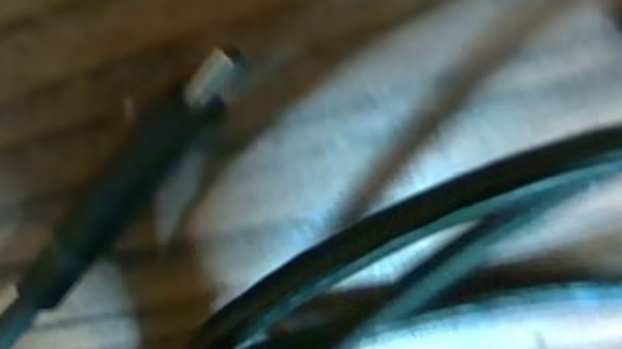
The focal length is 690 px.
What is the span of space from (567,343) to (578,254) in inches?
0.64

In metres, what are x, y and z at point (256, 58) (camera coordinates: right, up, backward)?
(-0.007, 0.013, -0.080)

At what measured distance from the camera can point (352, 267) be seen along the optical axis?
9.5 cm

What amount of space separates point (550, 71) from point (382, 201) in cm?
2.5

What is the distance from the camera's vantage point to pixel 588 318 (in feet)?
0.34

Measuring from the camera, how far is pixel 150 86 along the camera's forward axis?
8.0 cm

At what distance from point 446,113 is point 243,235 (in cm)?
3.0

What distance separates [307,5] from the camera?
0.254 feet

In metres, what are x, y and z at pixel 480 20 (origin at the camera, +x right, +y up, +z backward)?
(0.018, 0.017, -0.081)

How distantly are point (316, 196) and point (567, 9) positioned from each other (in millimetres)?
36

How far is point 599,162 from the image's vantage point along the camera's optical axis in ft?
0.29

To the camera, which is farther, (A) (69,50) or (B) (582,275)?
(B) (582,275)

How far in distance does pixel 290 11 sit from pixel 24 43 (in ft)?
0.10

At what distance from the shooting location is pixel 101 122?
3.22 inches

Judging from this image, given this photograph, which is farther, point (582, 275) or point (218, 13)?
point (582, 275)

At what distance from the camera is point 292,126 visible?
85 mm

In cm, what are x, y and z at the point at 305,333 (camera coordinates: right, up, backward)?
(-0.1, -2.3, -10.1)

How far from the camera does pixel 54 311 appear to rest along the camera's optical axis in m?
0.10

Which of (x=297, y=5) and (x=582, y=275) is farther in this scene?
(x=582, y=275)

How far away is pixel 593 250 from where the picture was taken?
0.322 ft
